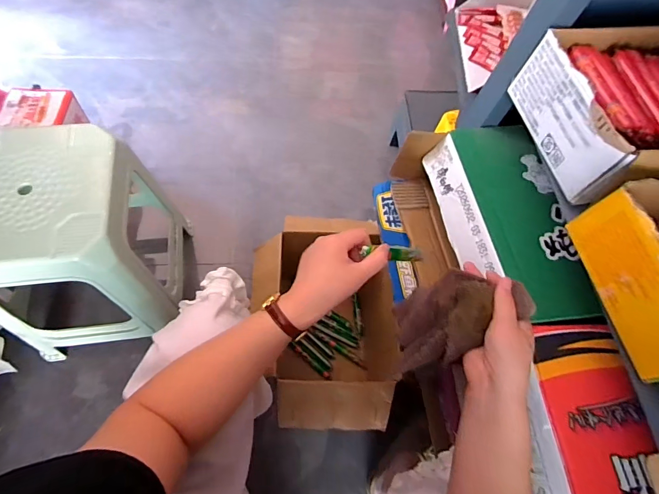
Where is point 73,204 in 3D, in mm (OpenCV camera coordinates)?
(-410, -68, 566)

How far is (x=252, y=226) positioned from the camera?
112.0 cm

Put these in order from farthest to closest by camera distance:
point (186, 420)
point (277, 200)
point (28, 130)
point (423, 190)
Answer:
1. point (277, 200)
2. point (423, 190)
3. point (28, 130)
4. point (186, 420)

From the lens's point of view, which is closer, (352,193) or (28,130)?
(28,130)

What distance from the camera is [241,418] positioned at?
49.5 cm

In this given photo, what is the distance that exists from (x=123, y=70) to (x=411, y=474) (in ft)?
4.621

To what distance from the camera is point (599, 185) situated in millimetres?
495

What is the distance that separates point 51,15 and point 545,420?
1966mm

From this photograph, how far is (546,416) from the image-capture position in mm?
518

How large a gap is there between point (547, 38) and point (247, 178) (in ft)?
2.701

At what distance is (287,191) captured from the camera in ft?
3.674

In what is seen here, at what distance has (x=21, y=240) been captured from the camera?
1.703 ft

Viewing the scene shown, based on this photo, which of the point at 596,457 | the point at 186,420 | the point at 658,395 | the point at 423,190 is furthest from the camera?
the point at 423,190

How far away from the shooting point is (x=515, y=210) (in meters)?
0.645

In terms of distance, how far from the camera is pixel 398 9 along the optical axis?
1.735 m

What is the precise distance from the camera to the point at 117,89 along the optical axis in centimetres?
121.4

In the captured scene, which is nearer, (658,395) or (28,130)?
(658,395)

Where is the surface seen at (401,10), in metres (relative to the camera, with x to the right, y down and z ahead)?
(0.314, -1.057, 1.729)

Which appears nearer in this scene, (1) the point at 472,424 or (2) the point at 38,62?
(1) the point at 472,424

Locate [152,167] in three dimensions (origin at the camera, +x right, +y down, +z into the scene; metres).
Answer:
(-0.563, -0.252, 1.146)

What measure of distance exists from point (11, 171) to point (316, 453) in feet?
2.708

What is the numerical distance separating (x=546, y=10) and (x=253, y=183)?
0.809 metres

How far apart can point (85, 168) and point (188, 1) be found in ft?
4.349
